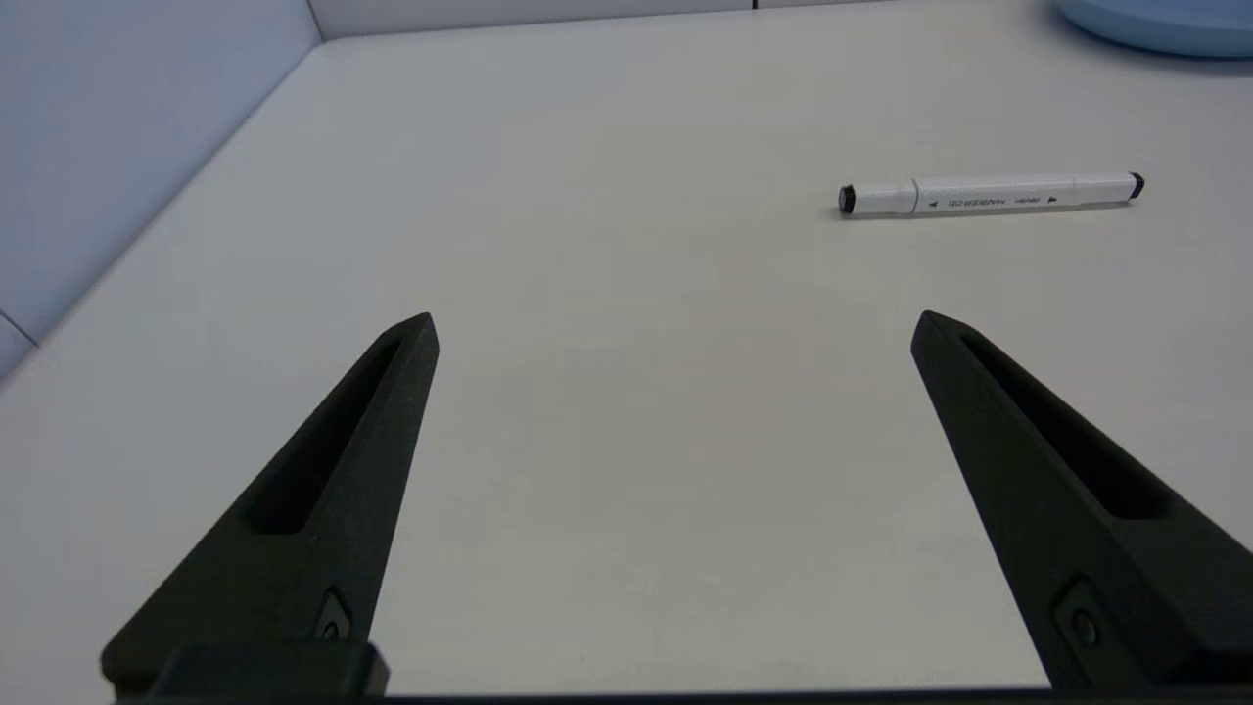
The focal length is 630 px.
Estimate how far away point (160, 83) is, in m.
0.398
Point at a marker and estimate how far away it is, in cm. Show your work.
Position in the image: (990, 194)
Edges: (838, 202), (1144, 187)
Apparent size = √((1144 − 838)² + (202 − 187)²) = 306 px
Real size ≈ 15.5 cm
Distance from the camera = focal length × real size ÷ apparent size = 630 × 15.5 ÷ 306 = 31.9 cm
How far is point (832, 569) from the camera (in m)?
0.200
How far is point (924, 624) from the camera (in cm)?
18.7
